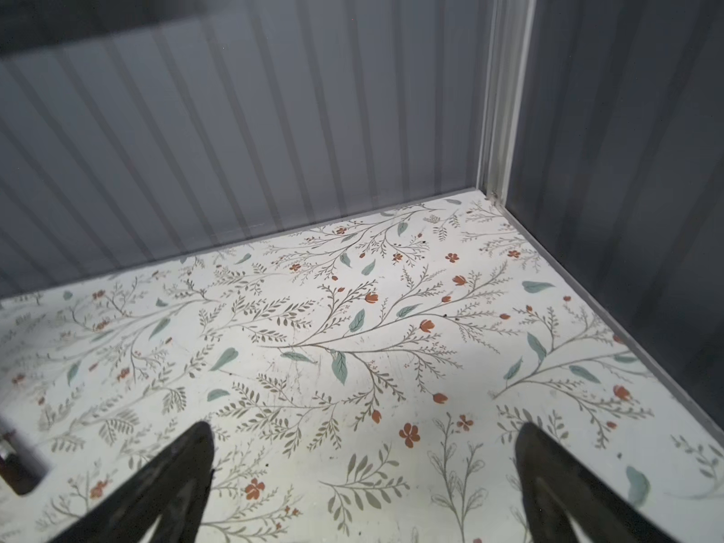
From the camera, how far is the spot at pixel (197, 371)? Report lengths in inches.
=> Depth: 13.0 inches.
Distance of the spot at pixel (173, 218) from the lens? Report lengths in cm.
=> About 49.1 centimetres.
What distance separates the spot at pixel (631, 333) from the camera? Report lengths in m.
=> Roughly 0.317 metres from the viewpoint.
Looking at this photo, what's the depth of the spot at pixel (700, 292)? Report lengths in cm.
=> Close to 24.5 centimetres.
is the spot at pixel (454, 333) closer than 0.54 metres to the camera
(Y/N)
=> Y
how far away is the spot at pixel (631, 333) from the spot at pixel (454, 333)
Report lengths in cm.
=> About 18.9 centimetres apart.
